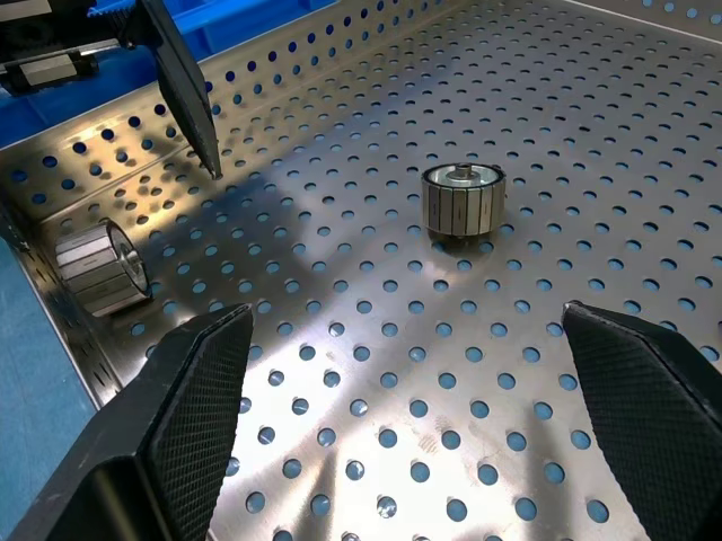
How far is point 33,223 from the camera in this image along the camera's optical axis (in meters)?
0.232

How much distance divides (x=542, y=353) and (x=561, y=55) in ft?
0.755

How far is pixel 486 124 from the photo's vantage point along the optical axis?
0.257 meters

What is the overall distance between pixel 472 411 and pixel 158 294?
0.463ft

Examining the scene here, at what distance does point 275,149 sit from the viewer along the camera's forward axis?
0.848ft

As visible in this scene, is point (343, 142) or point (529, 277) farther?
point (343, 142)

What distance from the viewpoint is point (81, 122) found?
22.2 cm

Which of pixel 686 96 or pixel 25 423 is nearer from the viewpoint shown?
pixel 25 423

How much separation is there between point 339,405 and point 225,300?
70 mm

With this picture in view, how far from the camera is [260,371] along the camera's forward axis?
171mm

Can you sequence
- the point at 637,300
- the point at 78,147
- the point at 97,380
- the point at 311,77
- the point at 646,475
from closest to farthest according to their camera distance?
the point at 646,475, the point at 97,380, the point at 637,300, the point at 78,147, the point at 311,77

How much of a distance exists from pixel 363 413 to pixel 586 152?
18.1 centimetres

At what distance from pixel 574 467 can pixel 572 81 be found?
23.6 cm

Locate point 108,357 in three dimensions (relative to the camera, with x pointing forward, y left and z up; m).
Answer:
(0.179, 0.099, -0.035)

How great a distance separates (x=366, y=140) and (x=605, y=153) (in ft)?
0.420

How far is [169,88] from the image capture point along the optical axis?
0.605ft

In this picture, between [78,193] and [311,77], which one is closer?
[78,193]

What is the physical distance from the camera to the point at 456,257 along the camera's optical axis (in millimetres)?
198

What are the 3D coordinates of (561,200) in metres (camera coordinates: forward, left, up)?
(0.215, -0.100, 0.035)

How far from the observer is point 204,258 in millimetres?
210

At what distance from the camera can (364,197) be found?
0.744ft

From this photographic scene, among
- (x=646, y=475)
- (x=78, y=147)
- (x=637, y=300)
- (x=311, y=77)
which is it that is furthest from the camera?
(x=311, y=77)

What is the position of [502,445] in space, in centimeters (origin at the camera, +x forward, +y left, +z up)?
(14.8, -5.0, -5.8)
